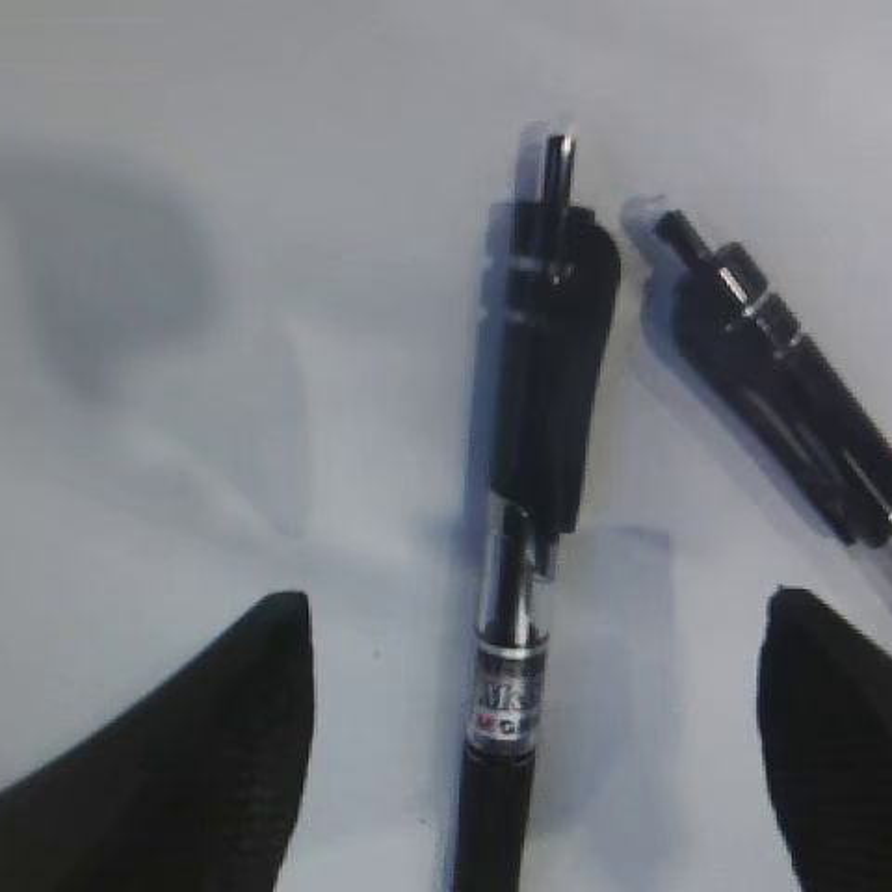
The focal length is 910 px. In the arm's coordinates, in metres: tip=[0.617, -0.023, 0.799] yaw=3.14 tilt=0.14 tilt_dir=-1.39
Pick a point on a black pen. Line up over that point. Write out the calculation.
Black pen: at (736, 333)
Going straight down, the gripper lands at: (539, 604)
Error right in the image ≈ 0.027 m
Error up in the image ≈ 0.041 m
Image right, in the arm's axes = (cos(yaw), sin(yaw)) = (cos(3.14), sin(3.14)) = (-1.000, 0.002)
Image up, in the arm's axes = (-sin(yaw), cos(yaw)) = (-0.002, -1.000)
Move = error right × image right + error up × image up = 0.027 × (-1.000, 0.002) + 0.041 × (-0.002, -1.000) = (-0.027, -0.041) m
Target = tip + move = (0.617, -0.023) + (-0.027, -0.041) = (0.590, -0.064) m
Distance to move = √((-0.027)² + (-0.041)²) = 0.049 m
Lined up before the move (within 0.02 m)? 0.049 ≥ 0.02, so no
